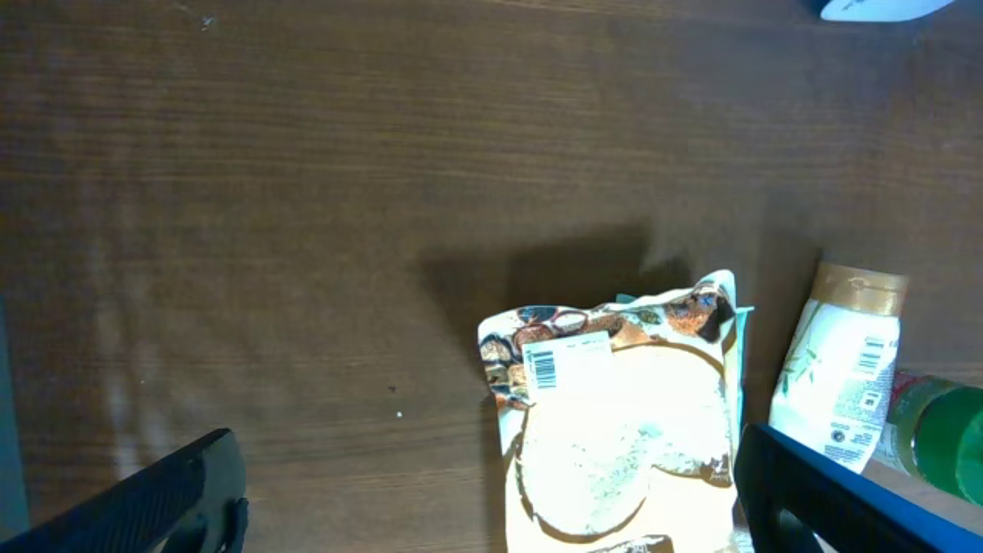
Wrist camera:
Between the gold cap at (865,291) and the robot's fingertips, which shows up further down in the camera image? In the camera image, the robot's fingertips appear further down.
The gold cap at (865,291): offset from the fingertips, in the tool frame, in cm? The hand-frame displacement from the fingertips to the gold cap at (865,291) is 22.9 cm to the right, 6.9 cm down and 19.9 cm forward.
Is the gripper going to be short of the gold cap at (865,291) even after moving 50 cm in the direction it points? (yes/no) no
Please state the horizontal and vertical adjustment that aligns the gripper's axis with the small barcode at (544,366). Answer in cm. Move the gripper 2.9 cm to the right and 9.5 cm down.
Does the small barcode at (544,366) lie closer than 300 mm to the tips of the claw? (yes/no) yes
